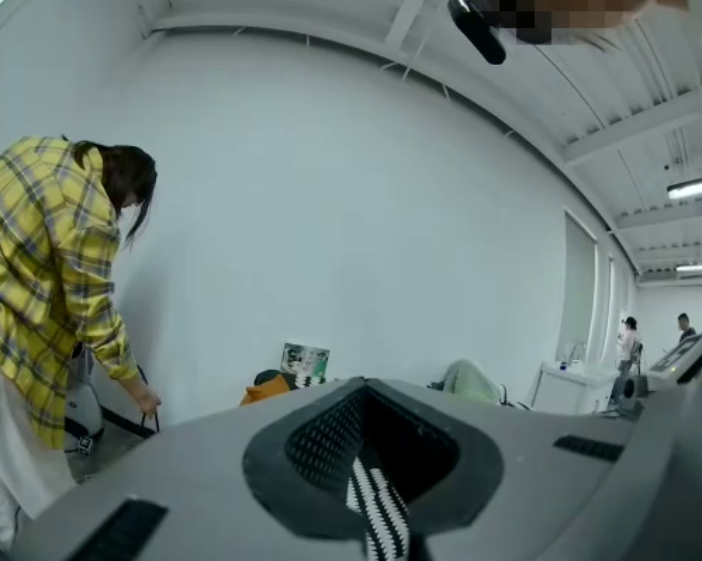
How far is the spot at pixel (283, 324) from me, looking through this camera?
Around 974 mm.
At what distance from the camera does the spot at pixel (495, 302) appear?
Close to 1249 mm.
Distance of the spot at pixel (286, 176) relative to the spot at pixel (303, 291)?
roughly 596 mm
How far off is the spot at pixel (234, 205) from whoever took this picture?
Estimated at 945 mm.
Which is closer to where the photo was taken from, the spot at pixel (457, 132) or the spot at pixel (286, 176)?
The spot at pixel (286, 176) is closest.
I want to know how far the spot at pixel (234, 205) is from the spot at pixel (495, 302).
Roughly 1661 mm in a straight line.
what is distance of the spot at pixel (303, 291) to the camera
I'd estimate 1000 mm.
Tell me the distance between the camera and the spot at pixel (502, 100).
It's 1181 mm away.
